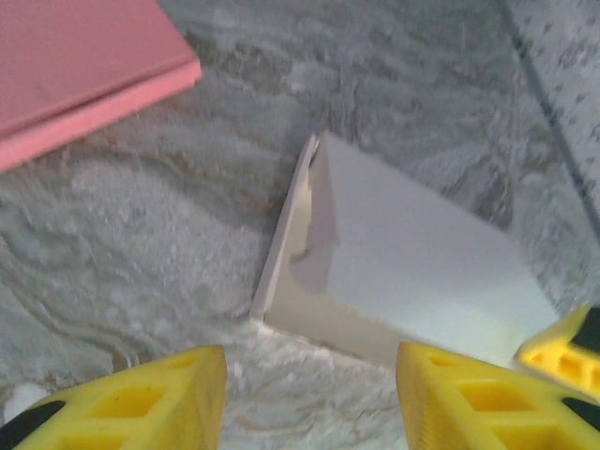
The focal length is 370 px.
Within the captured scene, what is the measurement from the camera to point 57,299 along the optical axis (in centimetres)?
19.4

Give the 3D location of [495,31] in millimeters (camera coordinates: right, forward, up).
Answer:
(254, 484, 258)

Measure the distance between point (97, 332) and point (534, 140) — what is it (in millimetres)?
505

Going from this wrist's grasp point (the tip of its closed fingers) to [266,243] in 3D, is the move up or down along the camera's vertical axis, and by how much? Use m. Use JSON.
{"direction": "up", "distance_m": 0.023}

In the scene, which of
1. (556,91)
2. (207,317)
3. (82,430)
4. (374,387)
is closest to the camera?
(82,430)

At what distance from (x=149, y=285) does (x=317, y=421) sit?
0.14m

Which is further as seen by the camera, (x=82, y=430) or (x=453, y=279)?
(x=453, y=279)

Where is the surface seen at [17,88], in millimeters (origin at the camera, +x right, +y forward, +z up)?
(-144, 183, 69)

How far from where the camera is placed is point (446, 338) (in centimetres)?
17.0

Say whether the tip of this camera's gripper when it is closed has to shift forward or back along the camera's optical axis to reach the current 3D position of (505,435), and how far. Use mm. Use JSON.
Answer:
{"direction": "back", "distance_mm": 36}

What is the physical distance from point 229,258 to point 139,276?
5.5 centimetres

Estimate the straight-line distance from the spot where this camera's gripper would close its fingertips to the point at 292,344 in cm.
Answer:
16.0

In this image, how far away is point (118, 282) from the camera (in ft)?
0.69

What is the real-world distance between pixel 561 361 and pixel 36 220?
0.28 meters

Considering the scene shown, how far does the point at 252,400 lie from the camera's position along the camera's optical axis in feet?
0.74

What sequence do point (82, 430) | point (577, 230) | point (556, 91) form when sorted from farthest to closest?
point (556, 91) → point (577, 230) → point (82, 430)

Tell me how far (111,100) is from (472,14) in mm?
464

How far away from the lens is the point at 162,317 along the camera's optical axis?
215 mm

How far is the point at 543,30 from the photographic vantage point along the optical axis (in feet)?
1.77

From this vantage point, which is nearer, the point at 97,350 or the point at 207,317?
the point at 97,350

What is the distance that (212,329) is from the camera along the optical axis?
8.88 inches

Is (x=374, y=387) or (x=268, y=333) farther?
(x=374, y=387)

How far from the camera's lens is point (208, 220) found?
0.795ft

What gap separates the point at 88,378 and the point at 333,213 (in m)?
0.15

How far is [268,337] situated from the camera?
0.788ft

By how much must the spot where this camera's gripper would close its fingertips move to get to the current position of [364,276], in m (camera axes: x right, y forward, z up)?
(0.025, 0.069, 0.013)

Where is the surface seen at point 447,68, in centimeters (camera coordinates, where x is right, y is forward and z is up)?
(16.1, 41.1, 17.6)
